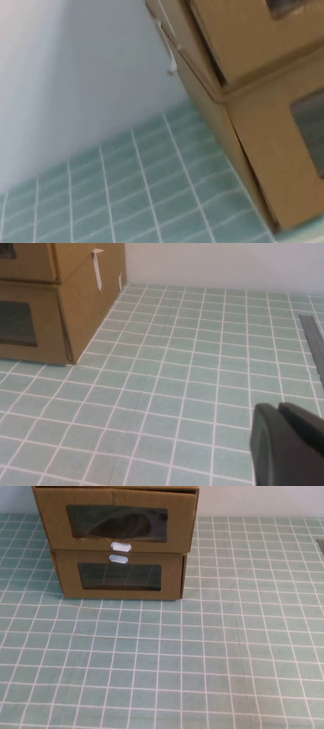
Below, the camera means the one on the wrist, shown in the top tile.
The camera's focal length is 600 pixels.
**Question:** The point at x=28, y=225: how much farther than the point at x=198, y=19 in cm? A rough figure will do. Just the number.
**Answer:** 27

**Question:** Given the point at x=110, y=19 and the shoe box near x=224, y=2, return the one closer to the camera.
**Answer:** shoe box near x=224, y=2

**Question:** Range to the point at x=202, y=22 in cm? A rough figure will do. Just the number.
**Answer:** 41

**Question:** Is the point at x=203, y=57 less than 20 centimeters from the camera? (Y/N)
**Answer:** N

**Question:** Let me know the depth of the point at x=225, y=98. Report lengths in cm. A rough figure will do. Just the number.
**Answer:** 44

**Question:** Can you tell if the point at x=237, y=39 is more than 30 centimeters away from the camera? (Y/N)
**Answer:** Y

